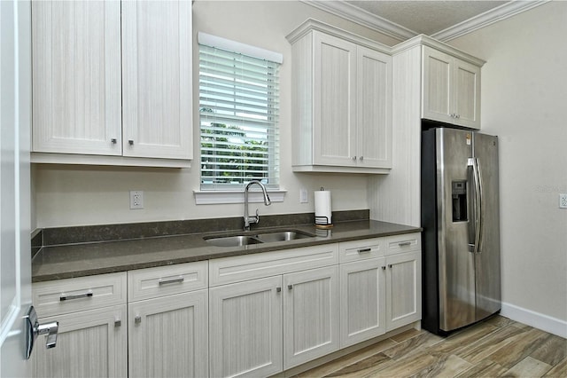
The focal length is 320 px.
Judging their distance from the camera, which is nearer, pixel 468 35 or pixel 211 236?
pixel 211 236

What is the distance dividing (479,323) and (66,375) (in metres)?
3.05

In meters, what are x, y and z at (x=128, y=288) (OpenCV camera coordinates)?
(-0.74, 0.47, 1.52)

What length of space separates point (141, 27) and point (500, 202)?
10.6 feet

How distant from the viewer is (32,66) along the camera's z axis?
5.04ft

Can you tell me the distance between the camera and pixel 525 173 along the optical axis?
283 centimetres

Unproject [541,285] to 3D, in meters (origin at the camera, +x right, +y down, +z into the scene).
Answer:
(2.22, 0.82, 2.75)

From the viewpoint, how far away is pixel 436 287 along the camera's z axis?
8.48ft

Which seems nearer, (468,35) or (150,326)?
(150,326)

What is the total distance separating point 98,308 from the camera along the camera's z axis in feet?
4.79

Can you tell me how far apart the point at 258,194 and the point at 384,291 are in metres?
1.22

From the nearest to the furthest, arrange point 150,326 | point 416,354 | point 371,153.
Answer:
point 150,326
point 416,354
point 371,153

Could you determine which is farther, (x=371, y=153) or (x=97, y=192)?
(x=371, y=153)

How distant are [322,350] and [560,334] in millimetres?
2065

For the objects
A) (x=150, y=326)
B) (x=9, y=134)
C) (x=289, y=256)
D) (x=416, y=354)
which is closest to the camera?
(x=9, y=134)

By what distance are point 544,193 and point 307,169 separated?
2036 mm

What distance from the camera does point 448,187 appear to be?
256 cm

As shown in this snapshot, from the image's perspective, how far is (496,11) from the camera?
116 inches

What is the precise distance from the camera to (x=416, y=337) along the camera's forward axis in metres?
2.59

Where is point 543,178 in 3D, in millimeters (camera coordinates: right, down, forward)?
(2209, -87, 2725)

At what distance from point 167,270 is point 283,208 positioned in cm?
125

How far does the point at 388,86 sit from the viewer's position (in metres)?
2.88

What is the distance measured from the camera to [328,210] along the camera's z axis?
2668 mm
